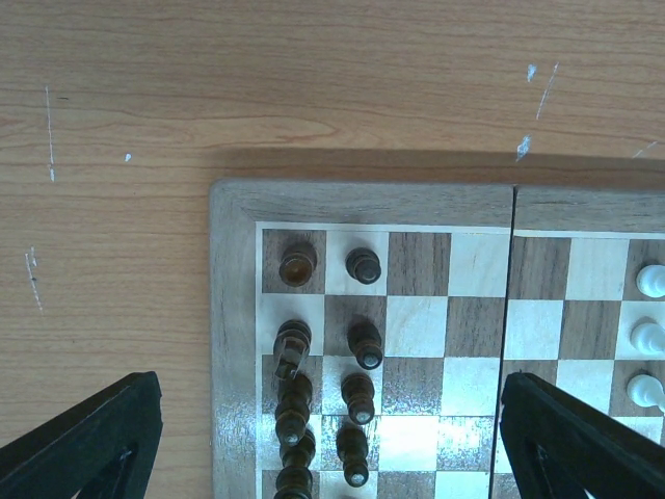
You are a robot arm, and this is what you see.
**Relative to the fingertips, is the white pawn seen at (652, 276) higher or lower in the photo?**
higher

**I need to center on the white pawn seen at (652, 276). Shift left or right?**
right

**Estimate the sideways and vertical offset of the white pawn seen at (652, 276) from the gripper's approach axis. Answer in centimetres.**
right by 15.4, down by 2.0

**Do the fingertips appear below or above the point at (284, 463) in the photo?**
above

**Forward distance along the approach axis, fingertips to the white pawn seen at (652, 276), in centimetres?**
9.9

